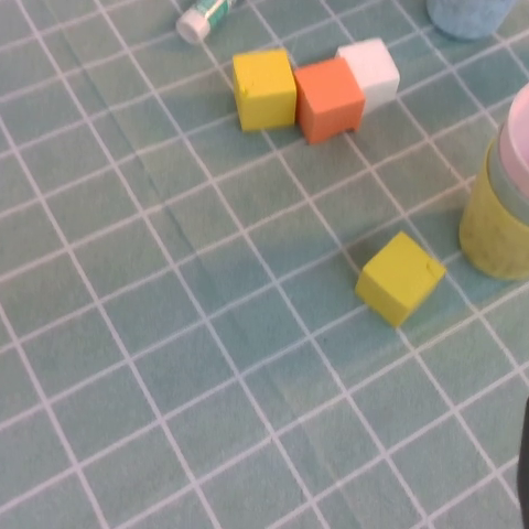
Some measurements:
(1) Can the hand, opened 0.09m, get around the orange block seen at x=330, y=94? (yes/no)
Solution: Yes
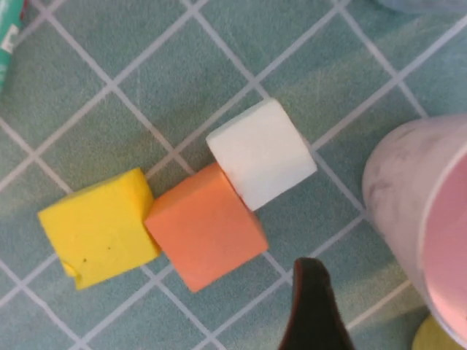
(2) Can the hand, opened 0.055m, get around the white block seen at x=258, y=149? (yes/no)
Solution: Yes
